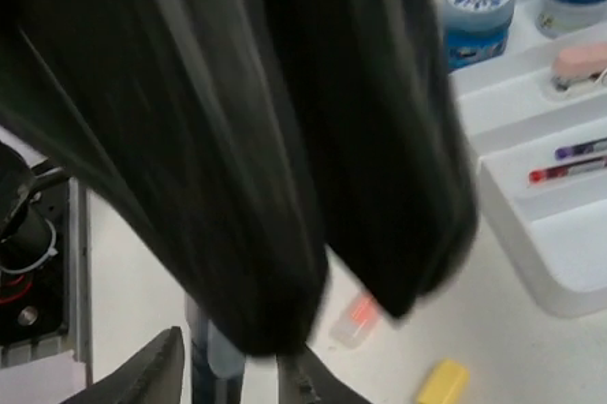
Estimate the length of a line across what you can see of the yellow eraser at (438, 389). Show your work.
True size ~ 2.4 cm
Opposite edges: (426, 383), (457, 400)
Size in pixels = sqrt((457 - 426)**2 + (400 - 383)**2) = 35 px
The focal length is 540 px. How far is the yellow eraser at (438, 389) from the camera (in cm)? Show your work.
Distance = focal length * true size / size in pixels = 540 * 2.4 / 35 = 37.0 cm
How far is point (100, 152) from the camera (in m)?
0.06
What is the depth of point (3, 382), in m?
0.47
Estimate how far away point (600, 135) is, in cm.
46.3
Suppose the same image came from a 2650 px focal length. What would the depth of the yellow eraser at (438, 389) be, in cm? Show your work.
Distance = focal length * true size / size in pixels = 2650 * 2.4 / 35 = 181.7 cm
